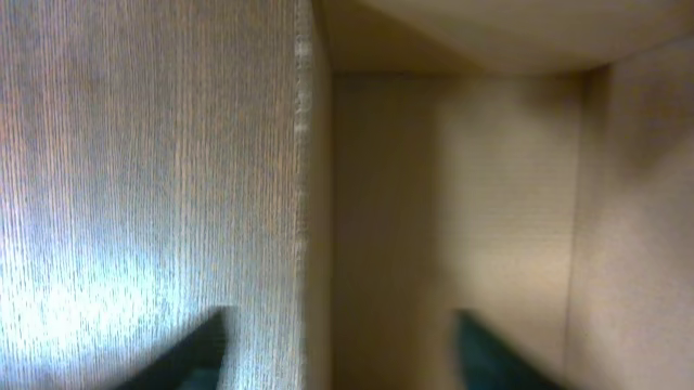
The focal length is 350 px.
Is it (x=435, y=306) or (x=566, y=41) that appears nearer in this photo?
(x=566, y=41)

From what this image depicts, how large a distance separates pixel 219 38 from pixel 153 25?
3.7cm

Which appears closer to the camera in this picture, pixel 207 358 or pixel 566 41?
pixel 207 358

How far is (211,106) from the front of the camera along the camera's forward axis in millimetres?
192

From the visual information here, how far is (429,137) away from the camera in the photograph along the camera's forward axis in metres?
0.19

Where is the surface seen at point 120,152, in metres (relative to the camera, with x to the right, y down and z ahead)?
(-0.126, -0.023, 0.197)

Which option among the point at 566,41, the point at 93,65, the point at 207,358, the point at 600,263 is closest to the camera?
the point at 207,358

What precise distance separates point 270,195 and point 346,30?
0.322 ft

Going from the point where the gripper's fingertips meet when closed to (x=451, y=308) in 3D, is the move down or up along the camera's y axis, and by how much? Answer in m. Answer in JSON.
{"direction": "down", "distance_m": 0.029}

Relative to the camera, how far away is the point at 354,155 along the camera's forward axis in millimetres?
190

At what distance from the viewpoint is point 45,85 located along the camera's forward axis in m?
0.20

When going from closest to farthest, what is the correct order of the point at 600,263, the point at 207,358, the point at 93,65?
1. the point at 207,358
2. the point at 600,263
3. the point at 93,65

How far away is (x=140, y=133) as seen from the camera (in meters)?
0.20

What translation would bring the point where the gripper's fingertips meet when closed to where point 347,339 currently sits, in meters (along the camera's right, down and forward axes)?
(0.002, 0.049, 0.106)

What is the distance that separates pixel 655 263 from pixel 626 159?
45 mm

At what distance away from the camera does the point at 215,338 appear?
0.08 m

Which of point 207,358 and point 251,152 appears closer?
point 207,358

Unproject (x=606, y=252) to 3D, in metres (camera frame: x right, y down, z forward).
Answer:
(0.124, 0.028, 0.165)

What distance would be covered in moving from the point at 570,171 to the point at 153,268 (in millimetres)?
239

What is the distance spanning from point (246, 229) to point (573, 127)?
18.4 centimetres

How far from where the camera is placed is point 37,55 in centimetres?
19.4

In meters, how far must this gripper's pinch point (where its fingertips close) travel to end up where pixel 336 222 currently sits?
0.10

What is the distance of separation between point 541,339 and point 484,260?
57 mm

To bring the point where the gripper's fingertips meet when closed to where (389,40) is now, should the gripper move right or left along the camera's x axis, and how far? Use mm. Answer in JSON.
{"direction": "right", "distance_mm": 19}

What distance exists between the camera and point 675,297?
5.12 inches

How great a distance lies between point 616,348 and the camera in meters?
0.16

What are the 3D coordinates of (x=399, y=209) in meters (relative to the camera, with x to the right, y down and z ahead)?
(0.030, 0.009, 0.193)
